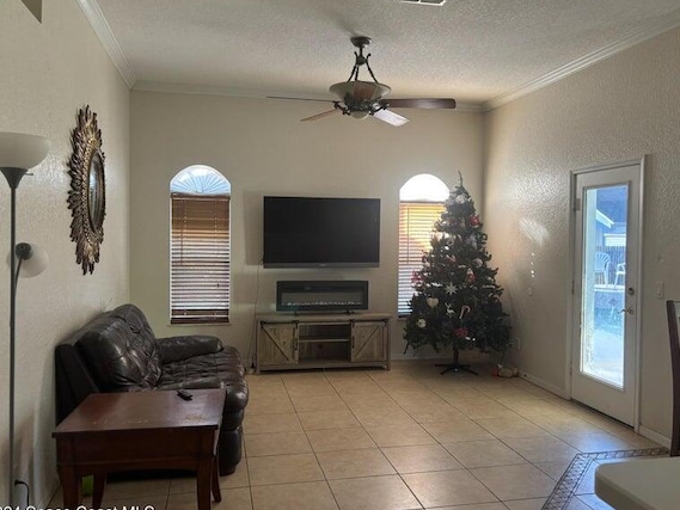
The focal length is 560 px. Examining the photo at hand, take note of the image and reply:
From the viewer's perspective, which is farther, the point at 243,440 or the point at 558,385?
the point at 558,385

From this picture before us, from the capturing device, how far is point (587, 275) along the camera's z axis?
4891 millimetres

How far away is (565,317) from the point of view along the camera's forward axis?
5.17 m

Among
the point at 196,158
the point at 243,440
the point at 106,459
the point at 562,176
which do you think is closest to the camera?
the point at 106,459

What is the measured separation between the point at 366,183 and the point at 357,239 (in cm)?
69

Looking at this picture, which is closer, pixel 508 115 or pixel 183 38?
pixel 183 38

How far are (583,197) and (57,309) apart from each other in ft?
13.7

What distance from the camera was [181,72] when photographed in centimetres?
561

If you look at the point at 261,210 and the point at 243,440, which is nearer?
the point at 243,440

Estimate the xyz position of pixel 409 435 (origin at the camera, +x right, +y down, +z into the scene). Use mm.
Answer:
(524, 1361, 4254)

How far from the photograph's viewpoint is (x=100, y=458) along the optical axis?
247 cm

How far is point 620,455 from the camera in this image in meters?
3.84

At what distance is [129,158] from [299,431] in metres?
3.49

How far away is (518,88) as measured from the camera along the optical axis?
19.4 ft

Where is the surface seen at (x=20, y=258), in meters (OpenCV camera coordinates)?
(-1.34, 0.01, 2.41)

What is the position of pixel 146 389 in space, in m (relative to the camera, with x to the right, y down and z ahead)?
(-1.16, 0.81, 3.42)

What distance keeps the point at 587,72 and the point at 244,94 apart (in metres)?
3.50

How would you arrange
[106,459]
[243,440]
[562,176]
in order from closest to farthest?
[106,459] < [243,440] < [562,176]

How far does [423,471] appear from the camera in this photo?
3595mm

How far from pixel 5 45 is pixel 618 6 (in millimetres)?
3630

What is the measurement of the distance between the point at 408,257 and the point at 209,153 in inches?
102

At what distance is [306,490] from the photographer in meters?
3.31

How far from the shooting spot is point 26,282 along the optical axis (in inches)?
108
